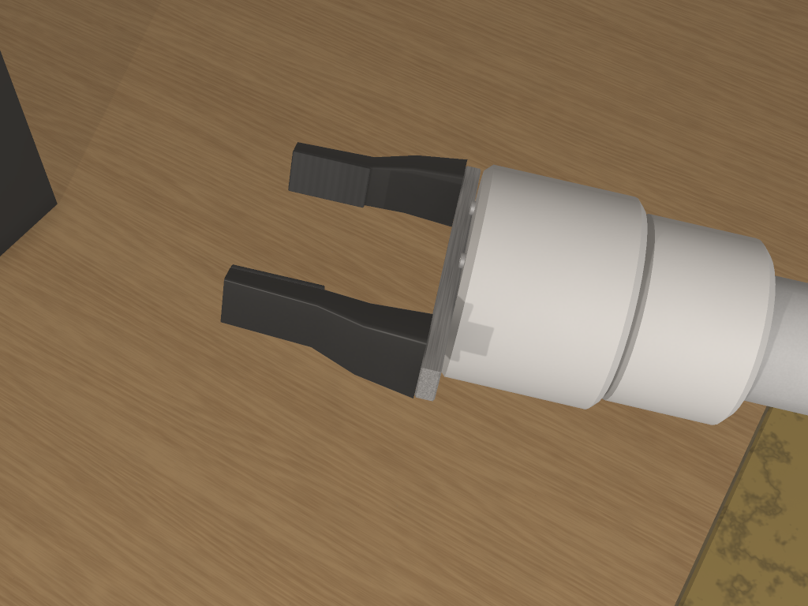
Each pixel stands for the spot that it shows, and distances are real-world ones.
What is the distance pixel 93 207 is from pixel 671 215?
1.04m

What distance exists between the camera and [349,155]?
0.38 metres

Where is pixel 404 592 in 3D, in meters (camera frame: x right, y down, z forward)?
(0.001, 0.405, 1.430)

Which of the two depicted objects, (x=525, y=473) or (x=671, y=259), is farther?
(x=525, y=473)

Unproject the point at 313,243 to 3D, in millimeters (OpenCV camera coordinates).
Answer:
(-158, -104, 1794)

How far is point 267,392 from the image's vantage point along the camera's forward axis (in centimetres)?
161.4

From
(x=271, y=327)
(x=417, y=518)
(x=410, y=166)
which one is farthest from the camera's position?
(x=417, y=518)

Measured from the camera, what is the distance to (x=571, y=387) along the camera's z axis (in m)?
0.32

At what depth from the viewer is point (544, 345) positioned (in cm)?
31.3

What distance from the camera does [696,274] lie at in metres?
0.31

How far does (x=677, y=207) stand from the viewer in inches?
73.48

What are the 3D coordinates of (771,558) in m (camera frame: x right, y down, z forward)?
(0.201, 0.139, 0.559)

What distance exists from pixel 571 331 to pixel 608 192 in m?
0.05

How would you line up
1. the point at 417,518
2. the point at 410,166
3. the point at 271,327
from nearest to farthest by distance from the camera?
the point at 271,327
the point at 410,166
the point at 417,518

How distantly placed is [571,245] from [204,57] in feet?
6.16

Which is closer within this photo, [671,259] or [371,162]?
[671,259]

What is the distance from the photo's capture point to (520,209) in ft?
1.03

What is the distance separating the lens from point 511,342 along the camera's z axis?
31.4 centimetres

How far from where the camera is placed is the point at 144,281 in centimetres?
173.6

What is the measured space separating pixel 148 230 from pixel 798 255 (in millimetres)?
1146

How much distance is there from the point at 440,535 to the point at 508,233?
1224mm

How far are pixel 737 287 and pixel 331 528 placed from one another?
4.046 ft

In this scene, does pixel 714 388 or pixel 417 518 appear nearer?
pixel 714 388
